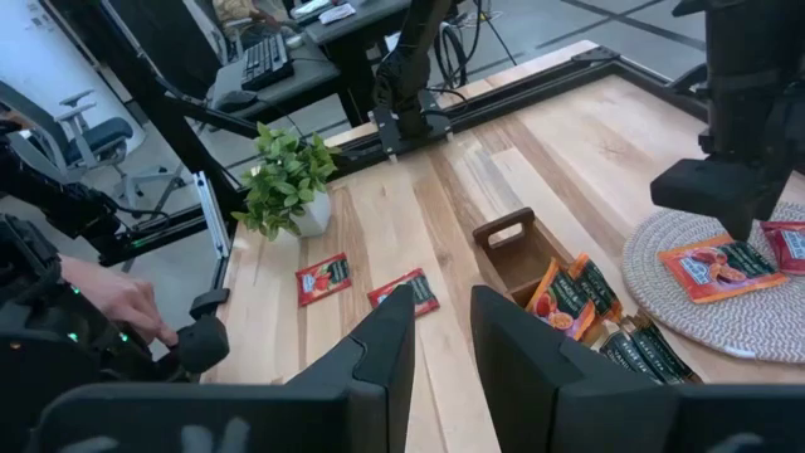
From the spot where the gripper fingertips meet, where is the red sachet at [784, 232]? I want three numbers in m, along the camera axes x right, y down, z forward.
(0.341, -0.016, 0.267)
